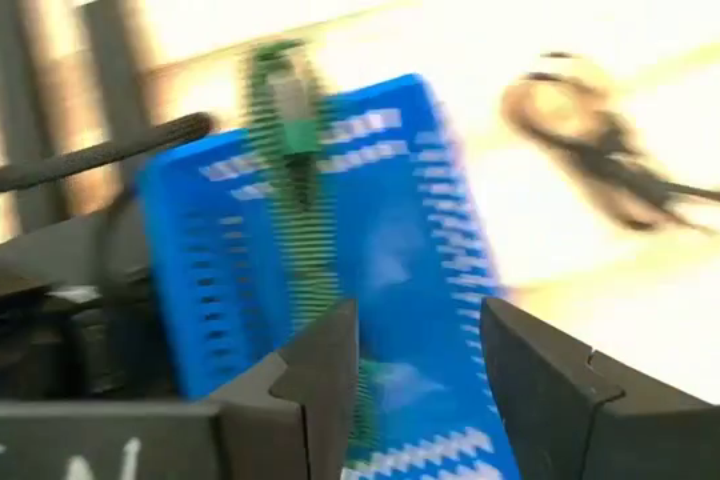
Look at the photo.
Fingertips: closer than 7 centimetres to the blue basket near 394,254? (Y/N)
N
